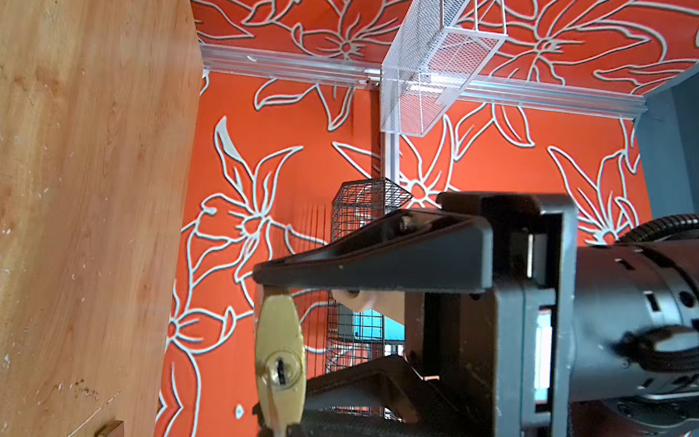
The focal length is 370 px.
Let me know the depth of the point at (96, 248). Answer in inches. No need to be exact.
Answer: Close to 11 inches.
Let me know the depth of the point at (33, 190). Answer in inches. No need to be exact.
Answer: Close to 8 inches.
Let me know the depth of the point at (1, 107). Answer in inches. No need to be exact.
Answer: Close to 7 inches.
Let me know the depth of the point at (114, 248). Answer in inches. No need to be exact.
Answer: Close to 13 inches.
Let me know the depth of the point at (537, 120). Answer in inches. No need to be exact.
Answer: Close to 35 inches.
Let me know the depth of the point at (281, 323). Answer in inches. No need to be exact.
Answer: Close to 5 inches.
